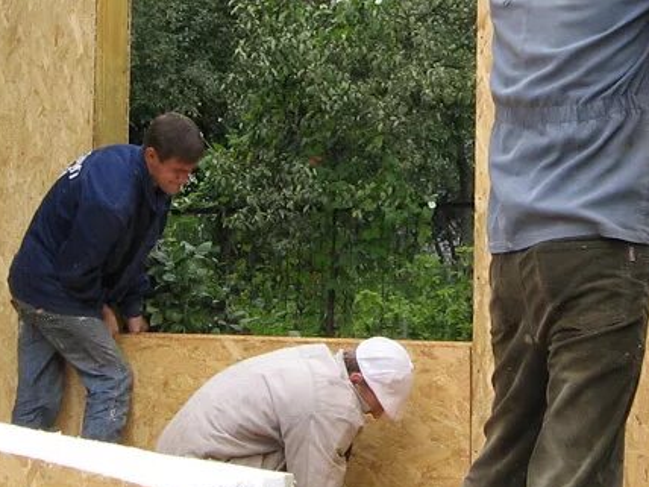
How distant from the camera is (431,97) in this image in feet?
42.0

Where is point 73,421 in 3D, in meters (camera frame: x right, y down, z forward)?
(-1.06, 0.75, 7.34)

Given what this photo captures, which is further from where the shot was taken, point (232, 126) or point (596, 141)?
point (232, 126)

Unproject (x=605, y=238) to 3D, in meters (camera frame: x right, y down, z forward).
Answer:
(0.58, -0.01, 3.43)

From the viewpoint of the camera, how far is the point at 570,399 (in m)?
3.46

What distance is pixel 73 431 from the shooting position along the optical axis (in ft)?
24.2

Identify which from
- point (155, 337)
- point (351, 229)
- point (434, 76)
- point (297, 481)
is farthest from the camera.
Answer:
point (434, 76)

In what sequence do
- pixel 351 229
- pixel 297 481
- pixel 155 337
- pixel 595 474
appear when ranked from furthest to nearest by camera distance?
pixel 351 229 → pixel 155 337 → pixel 297 481 → pixel 595 474

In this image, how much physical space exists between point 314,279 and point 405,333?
67 centimetres

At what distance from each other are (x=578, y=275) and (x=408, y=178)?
30.1 feet

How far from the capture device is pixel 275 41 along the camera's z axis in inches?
419

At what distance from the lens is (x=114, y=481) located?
8.05 ft

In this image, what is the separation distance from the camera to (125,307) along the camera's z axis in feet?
23.9

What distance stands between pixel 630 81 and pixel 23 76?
4.53 m

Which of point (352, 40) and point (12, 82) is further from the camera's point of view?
point (352, 40)

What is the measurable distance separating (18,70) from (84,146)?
22.1 inches

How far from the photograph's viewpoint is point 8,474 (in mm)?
2778

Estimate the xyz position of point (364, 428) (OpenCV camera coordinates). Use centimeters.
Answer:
(15, 70, 643)

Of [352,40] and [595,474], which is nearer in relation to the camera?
[595,474]

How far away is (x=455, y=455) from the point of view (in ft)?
20.1

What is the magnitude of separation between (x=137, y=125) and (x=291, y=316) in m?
16.4

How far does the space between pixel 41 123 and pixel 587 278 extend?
4.45m

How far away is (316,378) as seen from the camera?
564 centimetres
